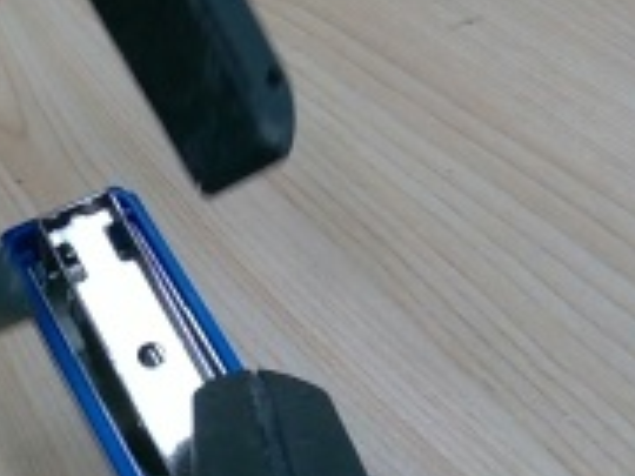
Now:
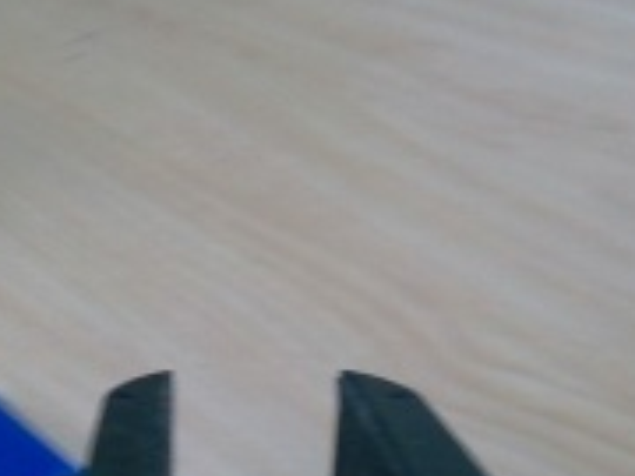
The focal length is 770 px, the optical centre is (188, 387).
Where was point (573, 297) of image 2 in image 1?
out of view
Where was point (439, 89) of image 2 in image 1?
out of view
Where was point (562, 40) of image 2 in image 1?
out of view
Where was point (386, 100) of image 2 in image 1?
out of view
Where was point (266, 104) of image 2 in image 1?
out of view
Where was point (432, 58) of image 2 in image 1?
out of view
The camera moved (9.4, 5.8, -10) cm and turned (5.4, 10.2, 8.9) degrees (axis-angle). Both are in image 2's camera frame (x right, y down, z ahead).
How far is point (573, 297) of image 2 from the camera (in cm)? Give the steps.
In image 1: out of view, so can't triangulate
Depth by eye ≈ 25.1 cm
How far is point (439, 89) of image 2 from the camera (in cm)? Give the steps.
In image 1: out of view, so can't triangulate
Depth by eye ≈ 35.8 cm
